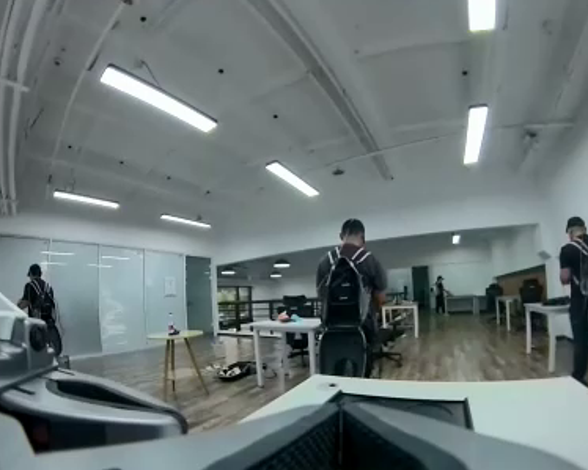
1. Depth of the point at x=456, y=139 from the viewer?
3.02 metres
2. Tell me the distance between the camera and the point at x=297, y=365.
3.06 metres
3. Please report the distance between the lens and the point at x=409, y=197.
4.16 metres
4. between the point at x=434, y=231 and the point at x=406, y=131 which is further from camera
the point at x=434, y=231
